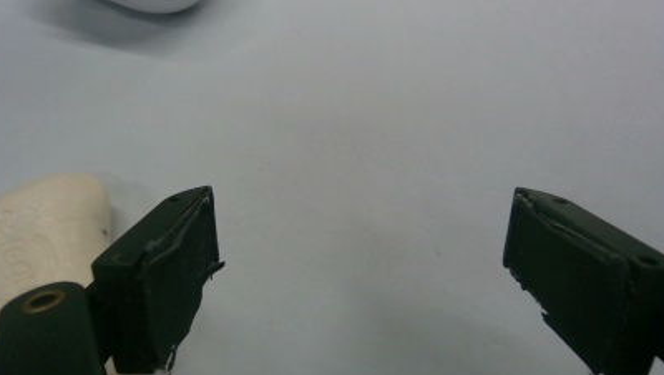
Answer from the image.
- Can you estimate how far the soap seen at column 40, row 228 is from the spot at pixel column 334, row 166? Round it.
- 0.12 metres.
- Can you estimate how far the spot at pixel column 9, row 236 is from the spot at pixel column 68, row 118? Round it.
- 0.10 metres.
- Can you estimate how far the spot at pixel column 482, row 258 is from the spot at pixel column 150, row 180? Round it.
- 0.16 metres.
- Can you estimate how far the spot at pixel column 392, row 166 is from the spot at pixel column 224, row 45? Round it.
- 0.14 metres.
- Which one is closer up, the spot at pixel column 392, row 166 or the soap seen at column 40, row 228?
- The soap seen at column 40, row 228.
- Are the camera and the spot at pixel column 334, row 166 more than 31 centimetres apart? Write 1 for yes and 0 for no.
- 0
